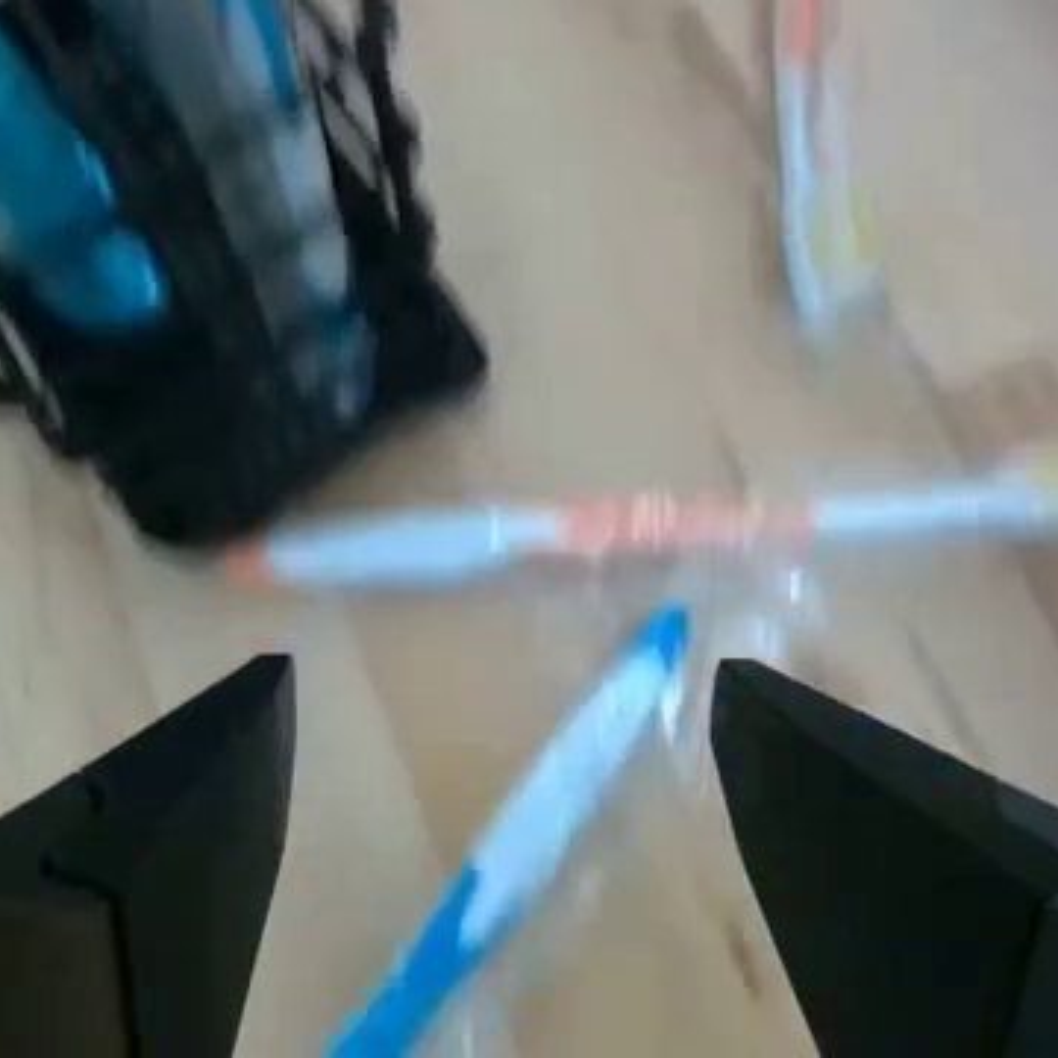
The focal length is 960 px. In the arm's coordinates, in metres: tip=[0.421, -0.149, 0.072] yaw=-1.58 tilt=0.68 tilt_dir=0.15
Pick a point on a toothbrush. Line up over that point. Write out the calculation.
Toothbrush: at (553, 803)
Going straight down, the gripper lands at: (522, 755)
Error right in the image ≈ 0.005 m
Error up in the image ≈ -0.009 m
Image right, in the arm's axes = (cos(yaw), sin(yaw)) = (cos(-1.58), sin(-1.58)) = (-0.009, -1.000)
Image up, in the arm's axes = (-sin(yaw), cos(yaw)) = (1.000, -0.009)
Move = error right × image right + error up × image up = 0.005 × (-0.009, -1.000) + (-0.009) × (1.000, -0.009) = (-0.009, -0.005) m
Target = tip + move = (0.421, -0.149) + (-0.009, -0.005) = (0.412, -0.154) m
Length of the move = √((-0.009)² + (-0.005)²) = 0.010 m
Lined up before moving (within 0.02 m)? 0.010 < 0.02, so yes
